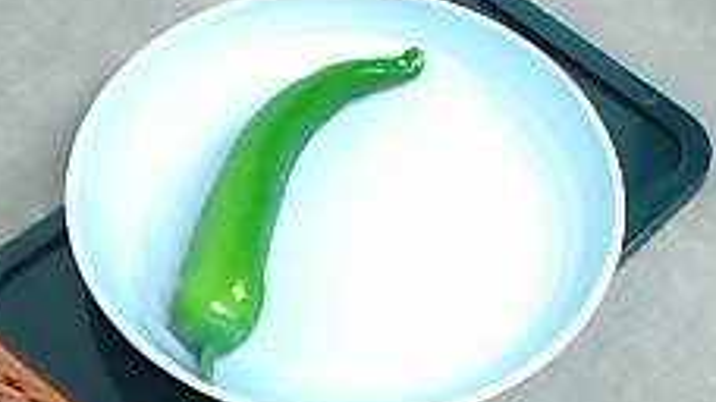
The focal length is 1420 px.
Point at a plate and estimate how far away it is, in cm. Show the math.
Pixel: (456, 208)
Edges: (67, 205), (623, 205)
Size in the image = 623 - 67 = 556 px
Real size: about 19.9 cm
Distance from the camera = focal length * real size / size in the image = 1420 * 19.9 / 556 = 50.8 cm
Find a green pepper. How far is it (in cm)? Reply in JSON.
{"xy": [218, 296], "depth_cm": 48.2}
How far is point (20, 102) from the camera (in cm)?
55.9
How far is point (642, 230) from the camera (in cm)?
54.3
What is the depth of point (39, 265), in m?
0.515
